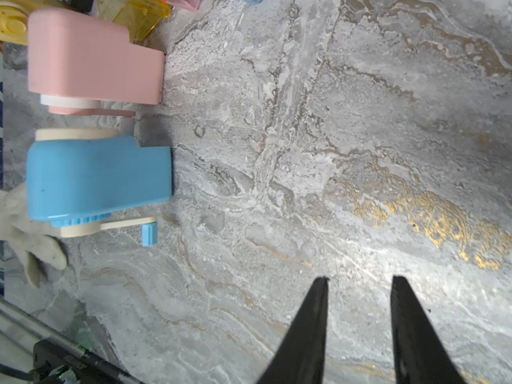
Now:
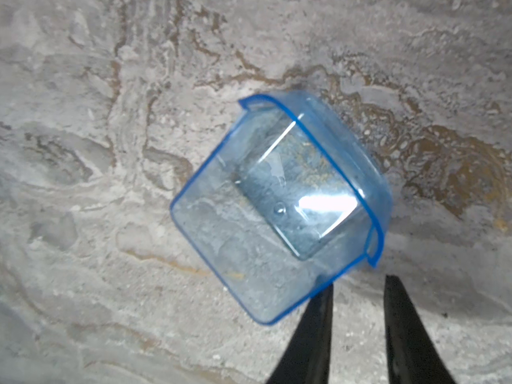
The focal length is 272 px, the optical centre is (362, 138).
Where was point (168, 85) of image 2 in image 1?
[288, 150]
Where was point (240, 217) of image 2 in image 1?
[315, 229]
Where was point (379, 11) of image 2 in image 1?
[401, 127]
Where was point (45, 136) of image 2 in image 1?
[220, 168]
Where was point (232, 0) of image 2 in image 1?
[327, 112]
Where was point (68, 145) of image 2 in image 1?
[231, 174]
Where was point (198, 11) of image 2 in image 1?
[310, 115]
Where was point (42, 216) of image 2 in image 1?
[208, 212]
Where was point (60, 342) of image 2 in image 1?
[200, 291]
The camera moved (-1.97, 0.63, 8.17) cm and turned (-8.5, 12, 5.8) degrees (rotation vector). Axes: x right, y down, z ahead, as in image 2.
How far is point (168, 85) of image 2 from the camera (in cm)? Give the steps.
Same point in image 1: (288, 150)
Lens distortion: small
With the camera's turn undone = (288, 150) rotated by (8.5, -12, -5.8) degrees = (221, 120)
Shift in x = 221 - 168 = 53 px
Pixels from centre = 221 - 362 = -141 px
Depth = (focal length * move right - pixels from centre * move ahead) / shift = (272 * (-1.97) - (-141) * 8.17) / 53 = (-535.84 - (-1151.97)) / 53 = 616.13 / 53 = 11.6 cm
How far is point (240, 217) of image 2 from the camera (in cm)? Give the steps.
Same point in image 1: (315, 229)
Lens distortion: small, but non-square pixels can throw off triangulation
Depth: about 11.6 cm
